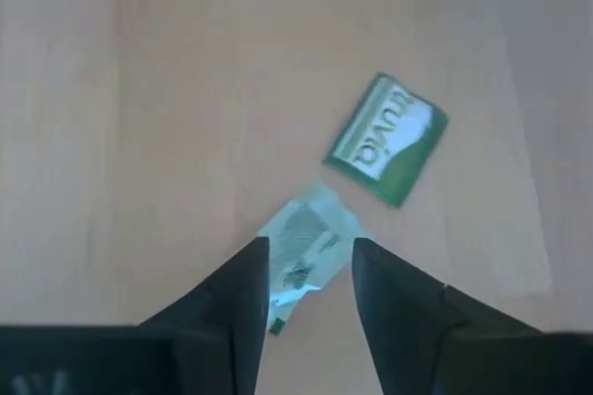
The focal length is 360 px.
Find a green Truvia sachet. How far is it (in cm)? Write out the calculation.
Location: (393, 131)
Edges: (352, 117), (426, 162)
Size in pixels = √((426 - 352)² + (162 - 117)²) = 87 px
Actual size ≈ 3.9 cm
Depth = focal length × actual size / size in pixels = 360 × 3.9 / 87 = 16.1 cm
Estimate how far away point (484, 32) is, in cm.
17.8
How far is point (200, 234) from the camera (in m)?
0.148
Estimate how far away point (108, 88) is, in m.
0.153
